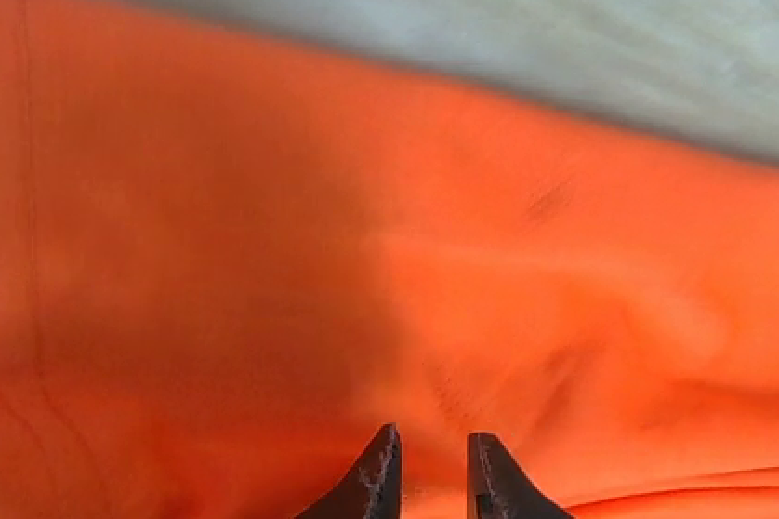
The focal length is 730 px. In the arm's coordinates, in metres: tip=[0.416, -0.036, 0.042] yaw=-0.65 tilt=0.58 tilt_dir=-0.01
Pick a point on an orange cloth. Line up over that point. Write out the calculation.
Orange cloth: at (194, 253)
Where the gripper would land: (399, 395)
Gap right in the image ≈ -0.038 m
Gap up in the image ≈ 0.042 m
Image right, in the arm's axes = (cos(yaw), sin(yaw)) = (cos(-0.65), sin(-0.65)) = (0.796, -0.605)
Image up, in the arm's axes = (-sin(yaw), cos(yaw)) = (0.605, 0.796)
Move = gap right × image right + gap up × image up = -0.038 × (0.796, -0.605) + 0.042 × (0.605, 0.796) = (-0.005, 0.056) m
Goal = tip + move = (0.416, -0.036) + (-0.005, 0.056) = (0.411, 0.020) m
Distance to move = √((-0.005)² + 0.056²) = 0.056 m
Lined up already (within 0.02 m)? 0.056 ≥ 0.02, so no
